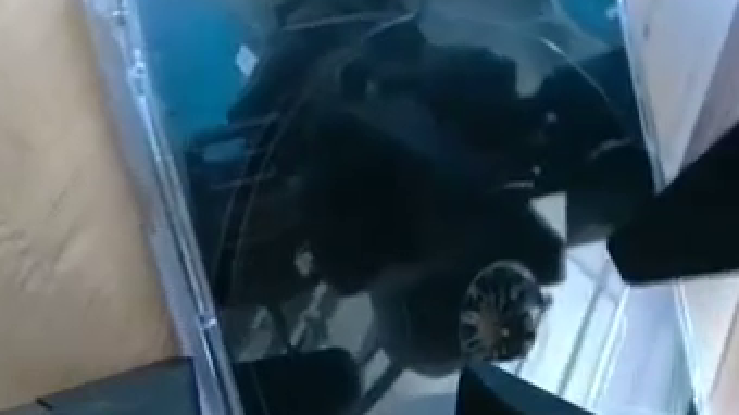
Input: Report the depth value at point x=557, y=164.
Output: about 0.143 meters
Input: Quick one: point x=207, y=42 nearer the lens than point x=711, y=305? Answer yes or no.
Output: yes
Input: camera to point x=337, y=142 longer than camera to point x=138, y=285? Answer yes or no.
Output: yes
Input: Compute the norm of the vector from point x=305, y=283 to point x=557, y=164.
Output: about 0.062 meters
Input: Give an estimate of the distance between point x=207, y=42 and point x=179, y=235.
Output: about 0.027 meters
Input: Checking: how far is point x=305, y=283 from my camera right now?
Output: about 0.106 meters
Input: For this image, is point x=179, y=235 less than 0.04 meters away from the camera? Answer yes or no.
Output: no
